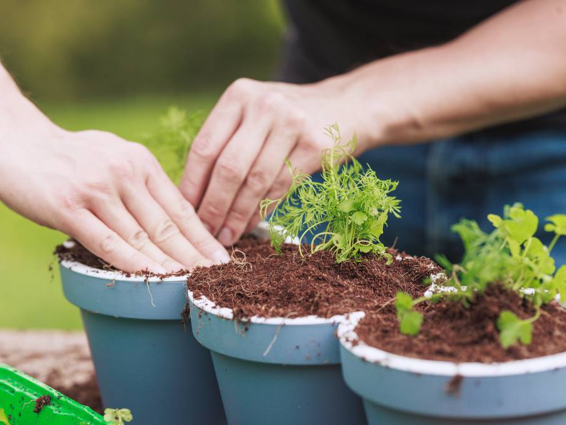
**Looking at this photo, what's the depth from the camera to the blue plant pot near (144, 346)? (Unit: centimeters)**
About 88.0 cm

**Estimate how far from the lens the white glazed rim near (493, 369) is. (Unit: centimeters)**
About 63.9 cm

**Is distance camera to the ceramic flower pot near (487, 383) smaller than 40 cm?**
Nope

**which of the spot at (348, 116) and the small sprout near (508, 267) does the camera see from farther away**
The spot at (348, 116)

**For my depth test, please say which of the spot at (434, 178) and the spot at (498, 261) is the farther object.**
The spot at (434, 178)

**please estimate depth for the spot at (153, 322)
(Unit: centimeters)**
About 86.6 cm

